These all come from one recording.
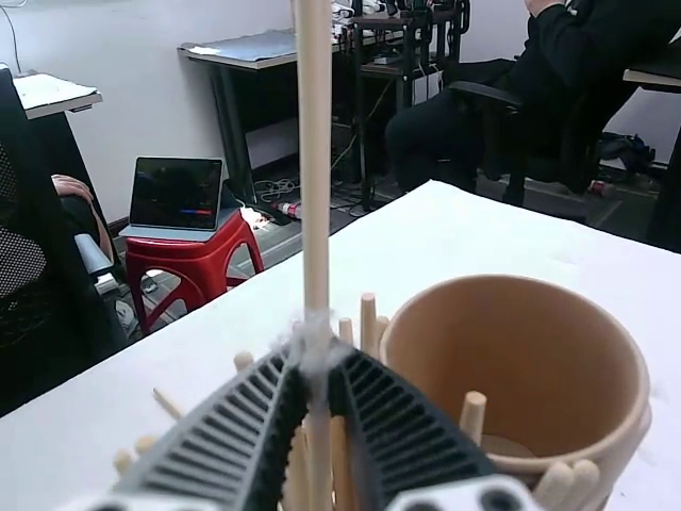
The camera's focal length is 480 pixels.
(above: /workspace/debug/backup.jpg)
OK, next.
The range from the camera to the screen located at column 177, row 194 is 133 centimetres.
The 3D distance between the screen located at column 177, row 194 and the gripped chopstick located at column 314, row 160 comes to 131 centimetres.
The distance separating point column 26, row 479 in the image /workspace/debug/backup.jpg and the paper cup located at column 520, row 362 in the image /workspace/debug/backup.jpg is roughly 34 centimetres.
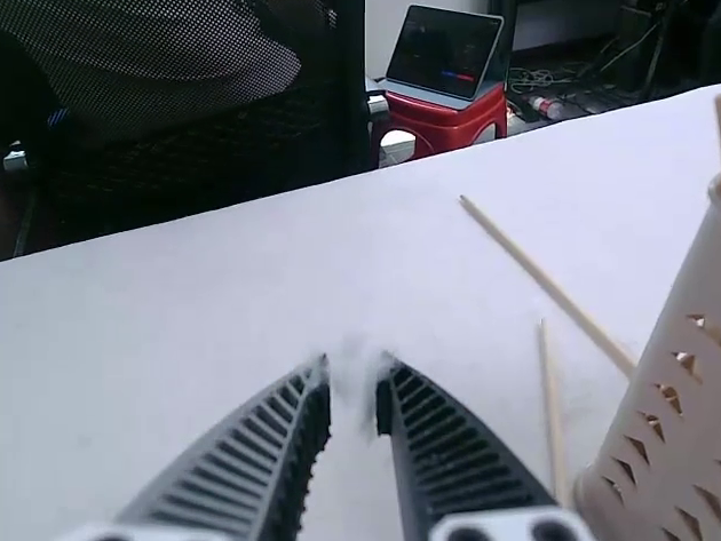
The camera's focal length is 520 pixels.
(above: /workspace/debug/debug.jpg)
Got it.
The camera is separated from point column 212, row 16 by 50 centimetres.
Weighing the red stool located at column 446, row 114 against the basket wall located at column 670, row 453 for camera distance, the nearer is the basket wall.
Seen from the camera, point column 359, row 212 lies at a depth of 40 centimetres.
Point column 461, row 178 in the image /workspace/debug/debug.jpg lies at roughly 42 centimetres from the camera.
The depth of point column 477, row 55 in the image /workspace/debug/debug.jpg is 125 centimetres.
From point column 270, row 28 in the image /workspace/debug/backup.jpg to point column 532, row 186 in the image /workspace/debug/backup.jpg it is 160 centimetres.
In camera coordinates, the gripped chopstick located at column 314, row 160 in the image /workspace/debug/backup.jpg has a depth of 11 centimetres.
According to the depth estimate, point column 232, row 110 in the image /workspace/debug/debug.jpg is 58 centimetres from the camera.
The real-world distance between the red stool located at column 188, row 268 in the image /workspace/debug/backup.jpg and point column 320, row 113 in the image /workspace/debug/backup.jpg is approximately 123 centimetres.
